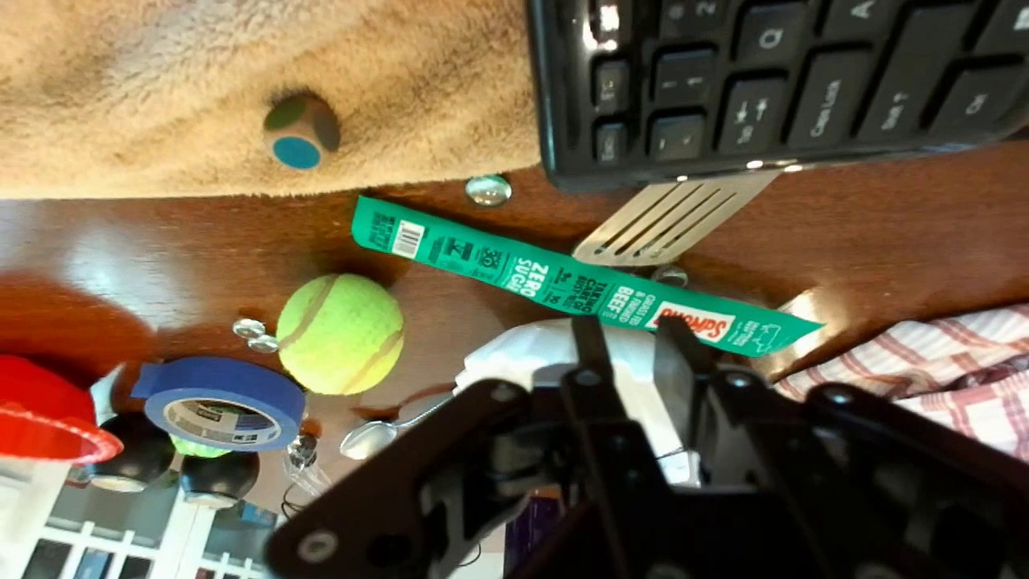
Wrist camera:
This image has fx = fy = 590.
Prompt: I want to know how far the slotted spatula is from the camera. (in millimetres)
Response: around 242 mm

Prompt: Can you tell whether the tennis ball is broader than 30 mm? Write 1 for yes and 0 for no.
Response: 1

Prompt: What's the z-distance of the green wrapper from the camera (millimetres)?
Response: around 288 mm

